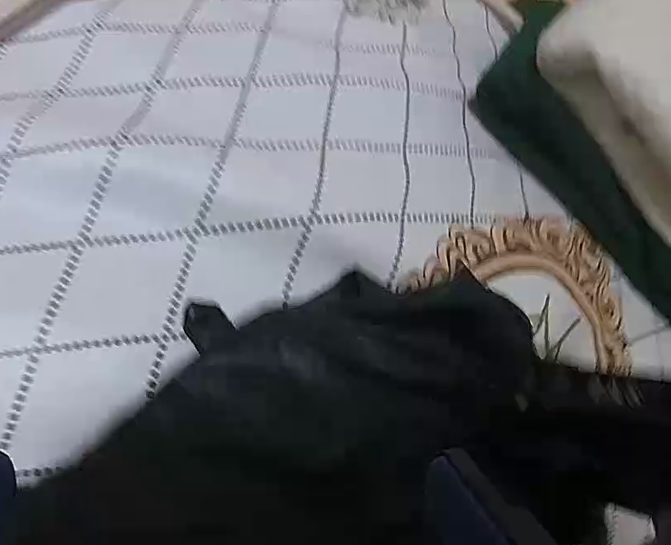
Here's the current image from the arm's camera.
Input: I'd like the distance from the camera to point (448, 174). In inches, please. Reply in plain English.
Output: 13.4 inches from the camera.
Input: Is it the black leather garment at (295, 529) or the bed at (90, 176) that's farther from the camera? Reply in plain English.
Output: The bed is more distant.
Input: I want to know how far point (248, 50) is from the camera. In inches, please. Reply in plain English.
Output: That's 12.7 inches.
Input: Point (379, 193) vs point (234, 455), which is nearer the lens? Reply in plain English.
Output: Looks like point (234, 455).
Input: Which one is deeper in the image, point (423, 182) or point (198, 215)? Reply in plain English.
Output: Point (423, 182).
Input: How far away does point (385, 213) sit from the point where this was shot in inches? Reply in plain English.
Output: That's 11.7 inches.
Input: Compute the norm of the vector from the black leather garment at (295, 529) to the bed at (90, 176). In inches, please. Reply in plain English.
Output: Straight line: 7.8 inches.
